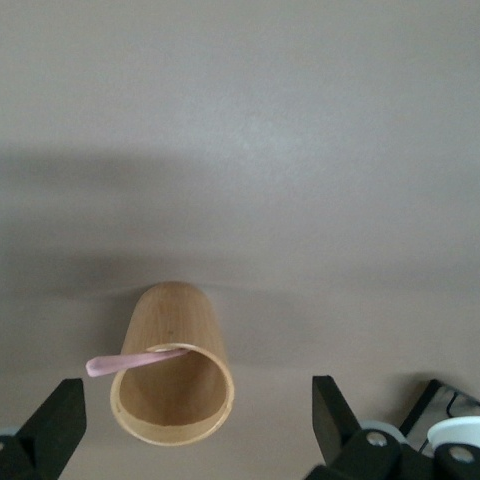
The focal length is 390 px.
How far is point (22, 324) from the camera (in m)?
0.360
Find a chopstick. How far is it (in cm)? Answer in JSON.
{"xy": [128, 363], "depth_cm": 20.9}
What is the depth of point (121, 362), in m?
0.197
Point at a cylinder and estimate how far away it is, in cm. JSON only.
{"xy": [171, 331], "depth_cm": 26.8}
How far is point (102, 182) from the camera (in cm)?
33.9
